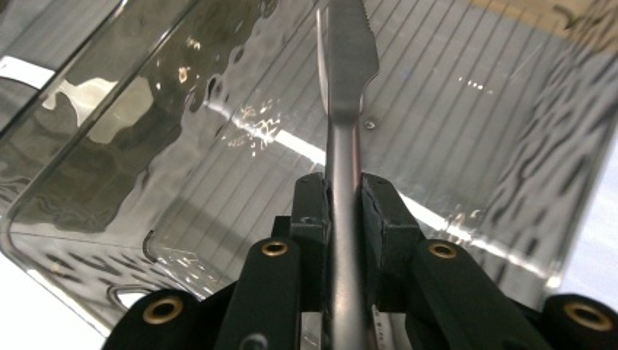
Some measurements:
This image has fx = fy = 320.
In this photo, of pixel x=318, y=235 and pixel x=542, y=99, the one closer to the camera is pixel x=318, y=235.
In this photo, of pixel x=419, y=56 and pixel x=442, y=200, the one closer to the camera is pixel x=442, y=200.
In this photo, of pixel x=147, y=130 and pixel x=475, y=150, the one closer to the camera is pixel x=147, y=130.
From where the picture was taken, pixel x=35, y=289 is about 6.8 inches away.
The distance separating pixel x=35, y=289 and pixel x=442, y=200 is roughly 8.9 inches.
